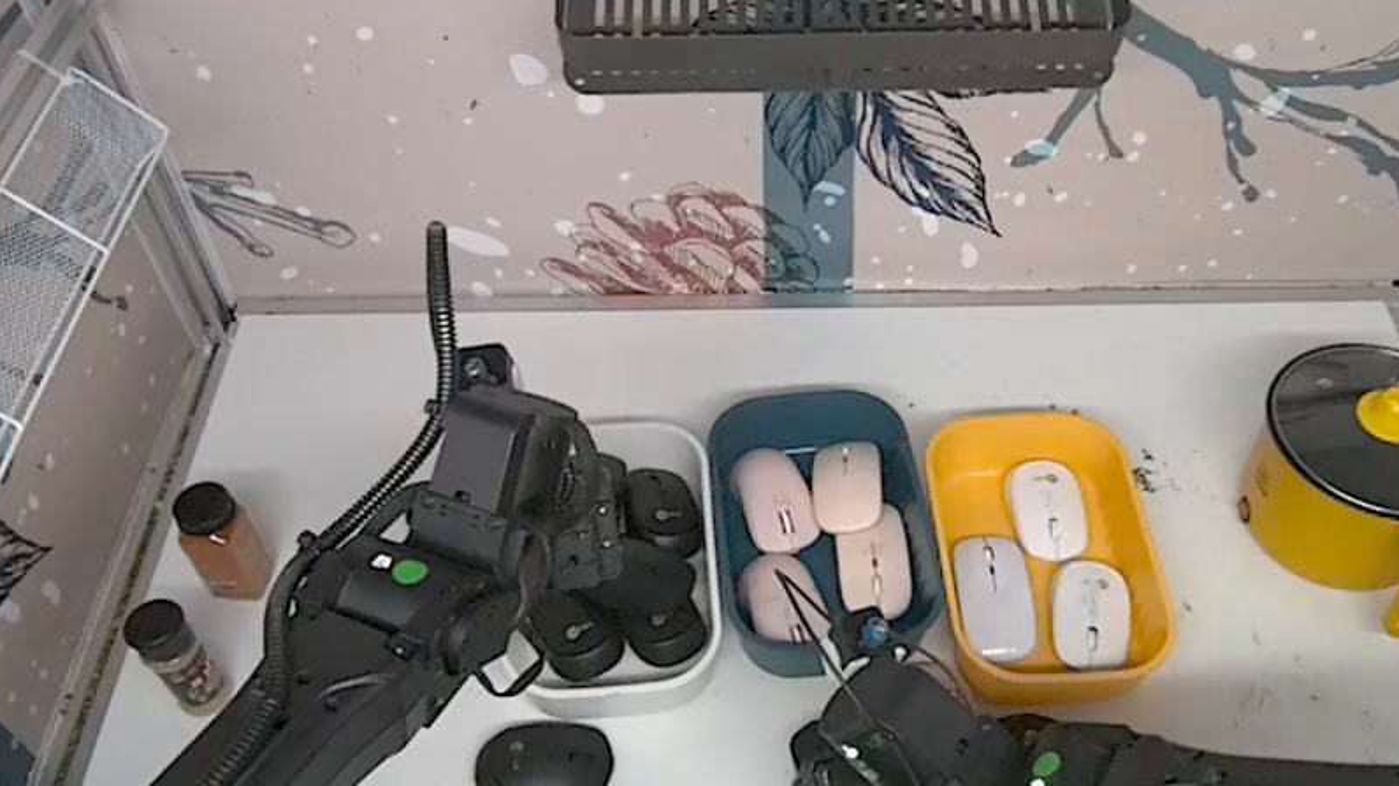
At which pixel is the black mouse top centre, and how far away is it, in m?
(663, 626), 0.972 m
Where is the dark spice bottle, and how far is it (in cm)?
(152, 628), 89.3 cm
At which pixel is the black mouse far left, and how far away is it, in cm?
(519, 764), 90.4 cm
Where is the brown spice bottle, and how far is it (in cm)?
(232, 551), 97.8 cm
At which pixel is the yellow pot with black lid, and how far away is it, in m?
(1361, 466), 0.960 m
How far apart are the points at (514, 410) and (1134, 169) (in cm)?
75.6
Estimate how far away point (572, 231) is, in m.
1.23
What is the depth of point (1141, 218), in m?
1.22
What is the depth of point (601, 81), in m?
0.93
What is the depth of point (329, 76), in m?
1.09
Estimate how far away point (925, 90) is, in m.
1.12
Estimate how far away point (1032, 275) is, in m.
1.26
